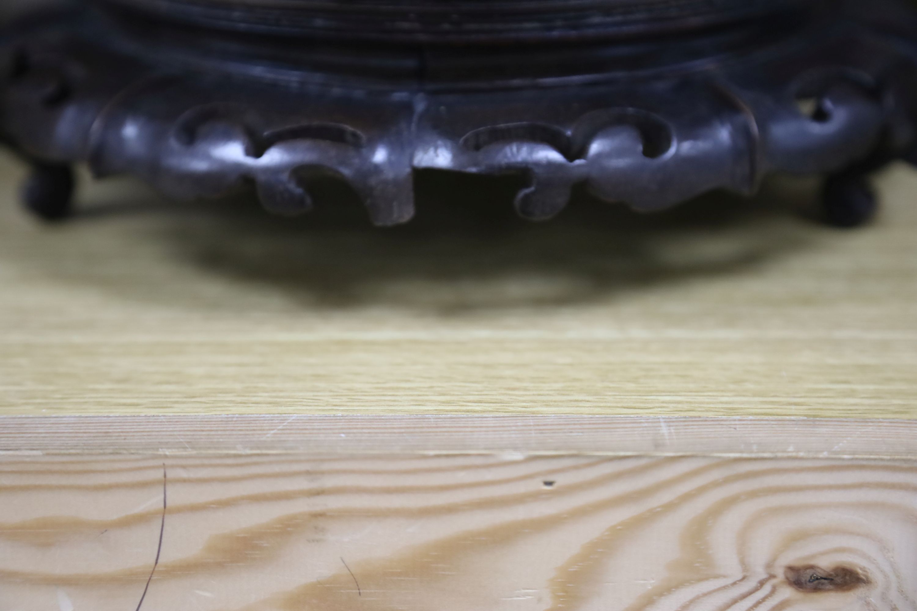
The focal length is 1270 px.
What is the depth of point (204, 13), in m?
0.31
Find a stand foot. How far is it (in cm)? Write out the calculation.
Location: (49, 192)
Edges: (47, 220), (51, 165)
Span in pixels = √((51 - 47)² + (220 - 165)²) = 55 px
Actual span ≈ 1.6 cm
Depth = focal length × actual span / span in pixels = 1270 × 1.6 / 55 = 36.9 cm
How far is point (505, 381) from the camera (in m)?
0.29
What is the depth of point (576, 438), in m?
0.28
